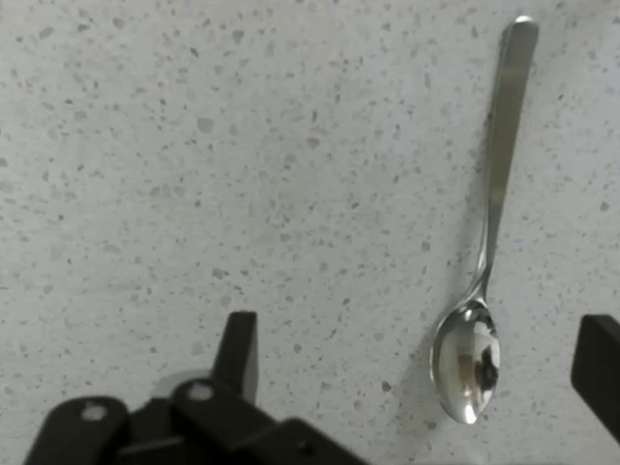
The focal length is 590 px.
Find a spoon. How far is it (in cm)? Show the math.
Pixel: (465, 346)
Endpoints: (454, 419), (525, 16)
Span in pixels = sqrt((525 - 454)^2 + (419 - 16)^2) = 409 px
Actual span: about 16.2 cm
Depth = focal length * actual span / span in pixels = 590 * 16.2 / 409 = 23.4 cm
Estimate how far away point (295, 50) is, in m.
0.198
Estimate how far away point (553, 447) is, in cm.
31.1
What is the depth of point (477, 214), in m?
0.241
